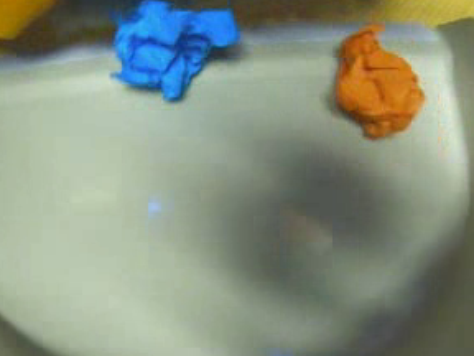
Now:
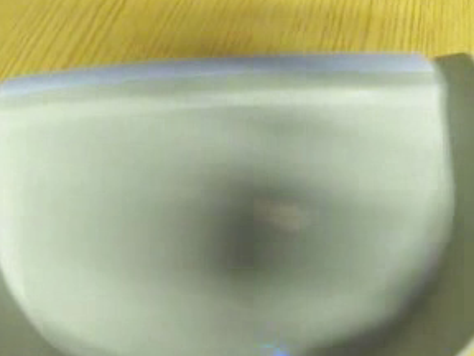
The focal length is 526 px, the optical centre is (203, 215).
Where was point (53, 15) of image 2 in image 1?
out of view
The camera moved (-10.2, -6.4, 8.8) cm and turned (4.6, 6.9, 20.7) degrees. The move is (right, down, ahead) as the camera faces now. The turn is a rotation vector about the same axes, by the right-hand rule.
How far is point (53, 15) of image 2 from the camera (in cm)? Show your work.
Same point in image 1: out of view, so can't triangulate
Depth: about 21.9 cm
